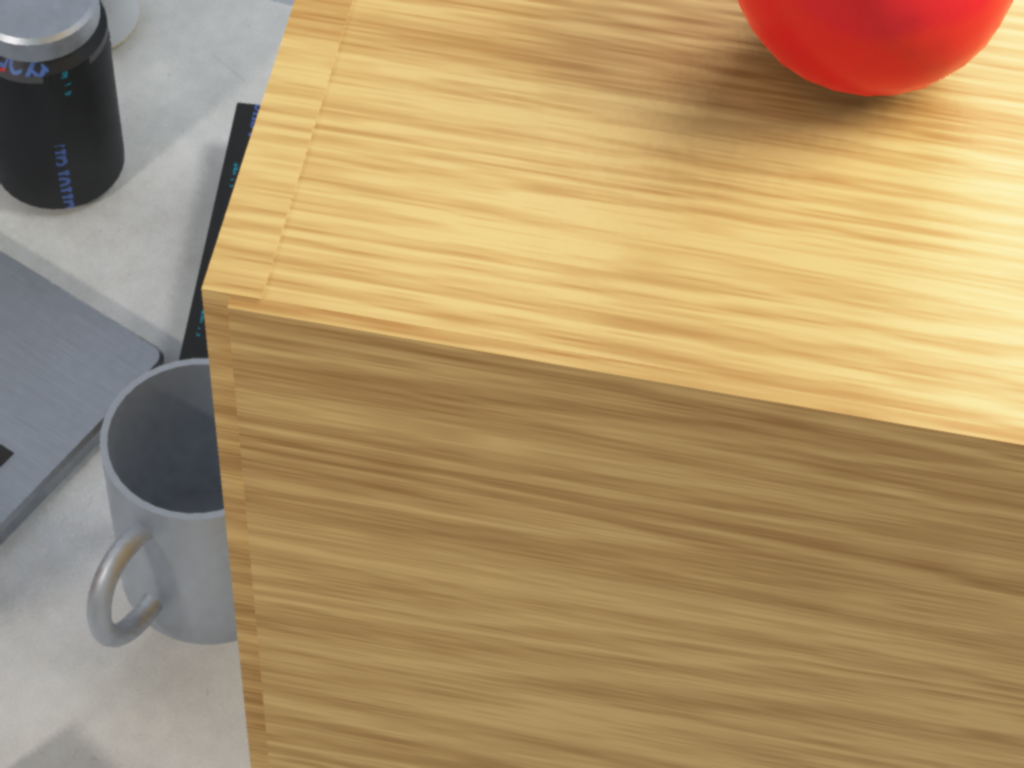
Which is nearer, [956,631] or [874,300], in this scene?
[874,300]

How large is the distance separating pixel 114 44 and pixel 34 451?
24.7 cm

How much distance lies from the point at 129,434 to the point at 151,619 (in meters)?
0.078

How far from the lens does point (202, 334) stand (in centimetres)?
124.0

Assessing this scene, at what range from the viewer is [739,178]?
25.50 inches

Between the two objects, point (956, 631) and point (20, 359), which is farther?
point (20, 359)

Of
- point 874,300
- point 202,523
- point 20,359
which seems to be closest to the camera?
point 874,300

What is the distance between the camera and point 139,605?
1169 mm

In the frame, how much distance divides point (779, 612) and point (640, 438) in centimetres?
7.5

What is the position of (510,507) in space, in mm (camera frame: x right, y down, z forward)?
(0, 30, 667)

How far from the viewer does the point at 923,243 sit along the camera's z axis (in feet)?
2.094

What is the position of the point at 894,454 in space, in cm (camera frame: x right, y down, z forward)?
(8.5, 1.6, 61.9)

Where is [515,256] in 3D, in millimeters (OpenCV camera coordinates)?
(1, -29, 633)

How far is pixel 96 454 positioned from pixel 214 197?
0.508ft

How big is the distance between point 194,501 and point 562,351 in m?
0.631

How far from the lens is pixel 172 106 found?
1.364 metres

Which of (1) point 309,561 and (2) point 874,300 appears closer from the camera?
(2) point 874,300

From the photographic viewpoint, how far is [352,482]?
26.42 inches

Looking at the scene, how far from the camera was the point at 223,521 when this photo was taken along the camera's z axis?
111.4 centimetres

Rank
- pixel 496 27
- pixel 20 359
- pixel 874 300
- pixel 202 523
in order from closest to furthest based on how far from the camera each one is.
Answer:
pixel 874 300, pixel 496 27, pixel 202 523, pixel 20 359

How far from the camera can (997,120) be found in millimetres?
660

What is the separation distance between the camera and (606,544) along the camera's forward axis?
67.2cm

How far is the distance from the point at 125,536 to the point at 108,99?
0.256 m
